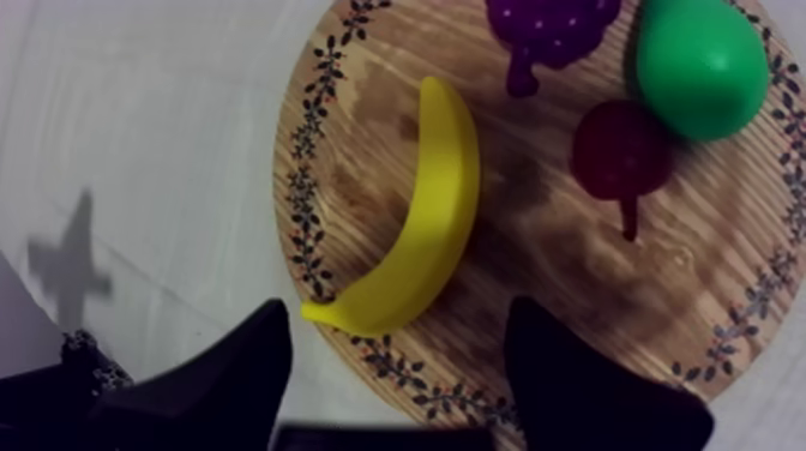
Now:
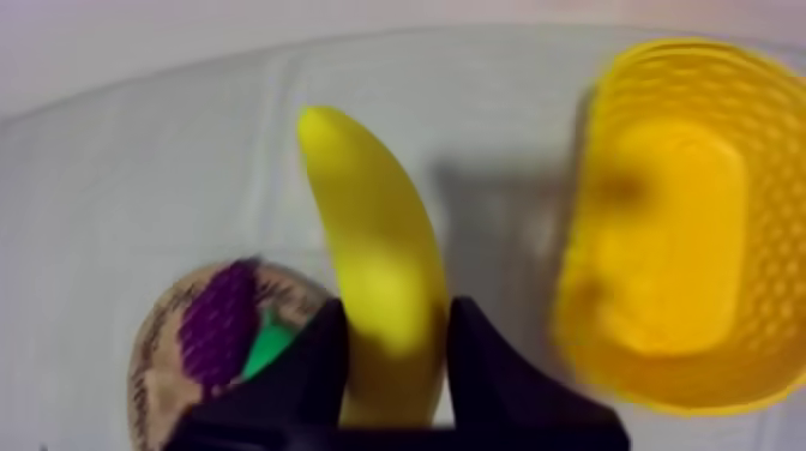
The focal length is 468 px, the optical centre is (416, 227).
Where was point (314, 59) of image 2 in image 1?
out of view
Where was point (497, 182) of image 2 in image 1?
out of view
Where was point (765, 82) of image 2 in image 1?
out of view
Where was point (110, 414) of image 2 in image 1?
[219, 135]
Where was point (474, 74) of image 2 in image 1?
out of view
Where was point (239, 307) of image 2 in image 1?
out of view
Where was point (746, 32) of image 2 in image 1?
out of view
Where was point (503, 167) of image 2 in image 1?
out of view
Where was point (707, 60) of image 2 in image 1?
out of view
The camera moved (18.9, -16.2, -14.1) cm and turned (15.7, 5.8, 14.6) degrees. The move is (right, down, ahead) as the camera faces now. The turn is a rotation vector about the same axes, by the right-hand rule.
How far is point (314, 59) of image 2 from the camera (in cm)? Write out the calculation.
Match in image 1: out of view, so can't triangulate
Depth by eye ≈ 42.0 cm
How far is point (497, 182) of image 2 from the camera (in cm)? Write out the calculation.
Match in image 1: out of view, so can't triangulate
Depth by eye ≈ 35.8 cm
